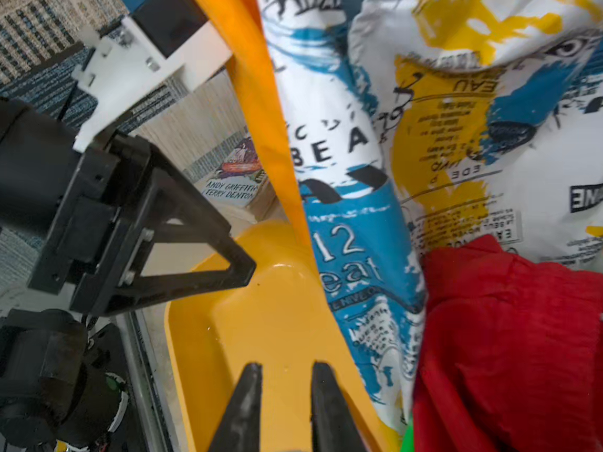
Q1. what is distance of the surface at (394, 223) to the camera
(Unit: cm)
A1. Around 15.7cm

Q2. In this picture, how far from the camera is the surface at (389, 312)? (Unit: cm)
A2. Around 19.4cm

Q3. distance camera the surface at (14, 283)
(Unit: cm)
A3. Around 62.5cm

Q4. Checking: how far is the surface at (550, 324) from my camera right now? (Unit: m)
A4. Around 0.193m

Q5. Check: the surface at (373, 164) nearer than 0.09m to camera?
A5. No

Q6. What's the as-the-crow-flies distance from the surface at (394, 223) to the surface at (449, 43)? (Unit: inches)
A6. Around 3.4in

